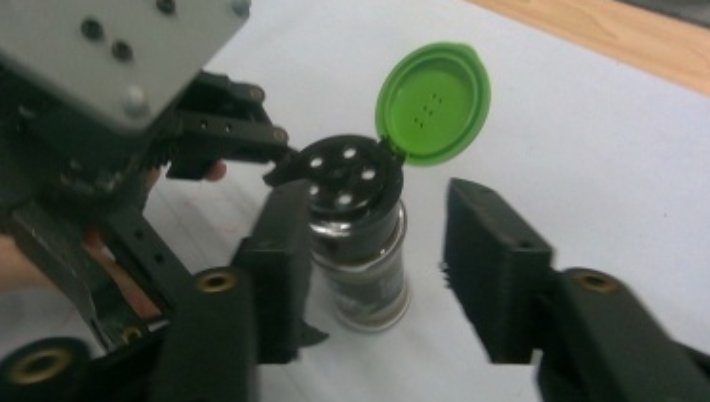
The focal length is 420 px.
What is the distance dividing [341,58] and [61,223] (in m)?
0.261

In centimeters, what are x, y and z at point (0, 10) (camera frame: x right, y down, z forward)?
(-7.0, -3.8, 7.8)

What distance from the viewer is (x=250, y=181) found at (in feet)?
0.900

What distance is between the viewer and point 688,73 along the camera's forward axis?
309 mm

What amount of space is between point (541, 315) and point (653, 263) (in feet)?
0.601

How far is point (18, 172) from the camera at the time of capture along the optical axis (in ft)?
0.373

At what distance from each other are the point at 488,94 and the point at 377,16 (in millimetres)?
264

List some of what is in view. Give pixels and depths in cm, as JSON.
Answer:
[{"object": "jar", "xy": [368, 256], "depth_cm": 14.4}]

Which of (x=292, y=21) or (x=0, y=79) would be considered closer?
(x=0, y=79)

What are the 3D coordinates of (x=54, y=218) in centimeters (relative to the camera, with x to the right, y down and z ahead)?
(-8.6, 0.5, 11.5)

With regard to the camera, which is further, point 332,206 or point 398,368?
point 398,368

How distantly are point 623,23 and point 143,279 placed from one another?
1.318 ft

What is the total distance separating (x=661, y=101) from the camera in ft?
0.877

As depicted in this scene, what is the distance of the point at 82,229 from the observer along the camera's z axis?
121 millimetres

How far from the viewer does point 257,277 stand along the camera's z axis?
71 mm

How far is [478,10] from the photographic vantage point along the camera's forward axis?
13.53 inches

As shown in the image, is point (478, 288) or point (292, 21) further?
point (292, 21)

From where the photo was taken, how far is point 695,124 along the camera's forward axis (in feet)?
0.835
